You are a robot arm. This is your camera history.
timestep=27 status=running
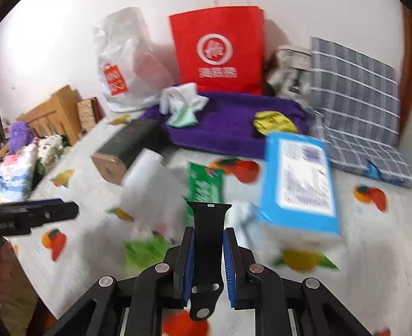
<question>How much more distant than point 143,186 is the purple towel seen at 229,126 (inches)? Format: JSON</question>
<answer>{"result_in": 6.3}</answer>
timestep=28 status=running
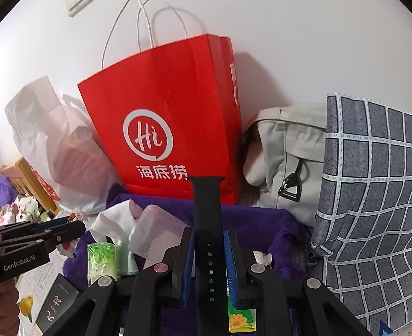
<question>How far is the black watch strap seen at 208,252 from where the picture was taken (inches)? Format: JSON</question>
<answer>{"result_in": 4.3}</answer>
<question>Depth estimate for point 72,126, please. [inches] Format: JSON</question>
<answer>{"result_in": 12.0}</answer>
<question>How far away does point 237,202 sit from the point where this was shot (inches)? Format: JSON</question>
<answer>{"result_in": 12.0}</answer>
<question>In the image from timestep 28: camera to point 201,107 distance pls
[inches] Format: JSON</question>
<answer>{"result_in": 8.4}</answer>
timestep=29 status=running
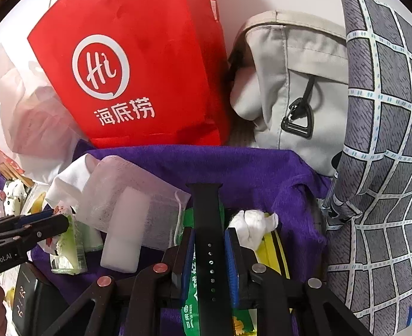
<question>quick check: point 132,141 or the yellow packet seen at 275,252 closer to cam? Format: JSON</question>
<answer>{"result": "yellow packet seen at 275,252"}</answer>
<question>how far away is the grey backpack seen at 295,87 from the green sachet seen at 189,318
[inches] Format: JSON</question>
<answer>{"result_in": 8.5}</answer>
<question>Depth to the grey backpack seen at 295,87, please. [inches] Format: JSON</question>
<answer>{"result_in": 5.9}</answer>
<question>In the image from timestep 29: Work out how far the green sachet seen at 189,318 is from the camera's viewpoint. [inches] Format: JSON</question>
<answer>{"result_in": 3.9}</answer>
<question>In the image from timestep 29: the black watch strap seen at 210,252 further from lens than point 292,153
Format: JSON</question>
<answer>{"result": false}</answer>
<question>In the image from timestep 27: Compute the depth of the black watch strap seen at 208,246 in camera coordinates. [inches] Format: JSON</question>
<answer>{"result_in": 4.5}</answer>
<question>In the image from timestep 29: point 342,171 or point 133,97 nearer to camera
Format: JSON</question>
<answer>{"result": "point 342,171"}</answer>
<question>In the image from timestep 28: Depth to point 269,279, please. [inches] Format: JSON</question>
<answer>{"result_in": 2.5}</answer>
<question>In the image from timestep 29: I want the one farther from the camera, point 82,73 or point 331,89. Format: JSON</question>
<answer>{"result": "point 82,73"}</answer>
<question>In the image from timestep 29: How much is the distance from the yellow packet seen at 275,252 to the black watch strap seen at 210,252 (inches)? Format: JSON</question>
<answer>{"result_in": 2.1}</answer>
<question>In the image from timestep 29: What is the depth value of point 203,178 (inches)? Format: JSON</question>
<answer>{"result_in": 8.5}</answer>
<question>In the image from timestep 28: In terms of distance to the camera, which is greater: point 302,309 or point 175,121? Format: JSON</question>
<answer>{"result": "point 175,121"}</answer>
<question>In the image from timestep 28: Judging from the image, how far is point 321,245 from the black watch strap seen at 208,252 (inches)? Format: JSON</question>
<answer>{"result_in": 6.2}</answer>
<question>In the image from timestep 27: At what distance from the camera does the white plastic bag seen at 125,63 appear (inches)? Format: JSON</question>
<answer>{"result_in": 15.6}</answer>
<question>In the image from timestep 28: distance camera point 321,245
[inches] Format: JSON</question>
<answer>{"result_in": 6.9}</answer>
